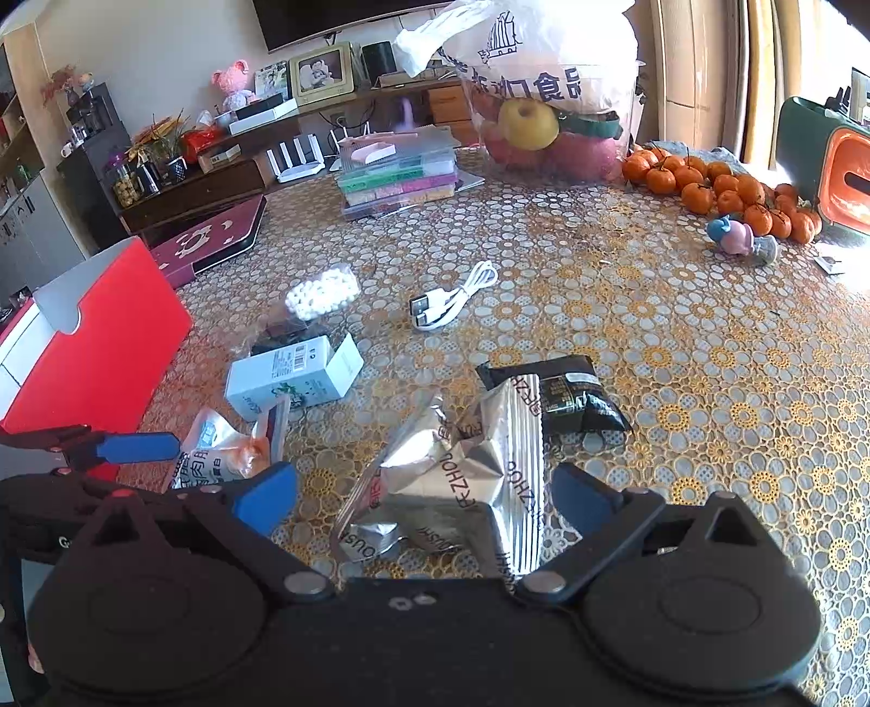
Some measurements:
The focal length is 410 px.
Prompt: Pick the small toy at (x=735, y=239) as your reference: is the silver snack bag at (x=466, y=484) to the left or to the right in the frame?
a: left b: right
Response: a: left

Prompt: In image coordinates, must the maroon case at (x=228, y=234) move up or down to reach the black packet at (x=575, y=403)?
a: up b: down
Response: b: down

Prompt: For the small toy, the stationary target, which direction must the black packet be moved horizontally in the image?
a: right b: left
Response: a: right

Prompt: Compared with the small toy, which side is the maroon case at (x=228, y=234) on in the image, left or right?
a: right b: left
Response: b: left

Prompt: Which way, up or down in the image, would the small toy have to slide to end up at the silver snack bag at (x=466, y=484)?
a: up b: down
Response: b: down

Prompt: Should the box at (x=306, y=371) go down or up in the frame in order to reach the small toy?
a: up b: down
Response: a: up

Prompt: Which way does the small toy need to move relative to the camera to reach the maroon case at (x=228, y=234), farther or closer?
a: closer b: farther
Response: b: farther

